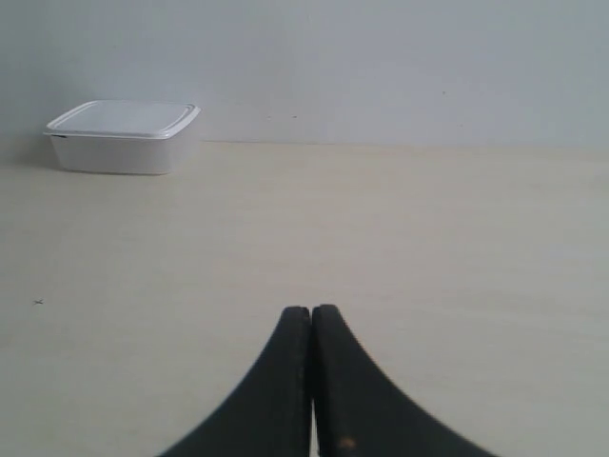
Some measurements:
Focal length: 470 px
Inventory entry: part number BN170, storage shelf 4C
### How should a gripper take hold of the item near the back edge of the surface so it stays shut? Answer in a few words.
Grip the sides, keep it level

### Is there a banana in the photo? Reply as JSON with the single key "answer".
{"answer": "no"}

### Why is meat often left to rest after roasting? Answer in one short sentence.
Resting helps the meat keep its juices when it is cut.

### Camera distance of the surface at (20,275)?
18.0 inches.

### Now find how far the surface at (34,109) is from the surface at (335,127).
19.0 inches.

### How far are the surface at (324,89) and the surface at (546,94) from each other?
12.0 inches.

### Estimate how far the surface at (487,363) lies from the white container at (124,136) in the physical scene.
19.7 inches.

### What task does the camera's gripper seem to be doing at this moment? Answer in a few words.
None clear; the gripper holds nothing

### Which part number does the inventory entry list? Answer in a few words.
BN170

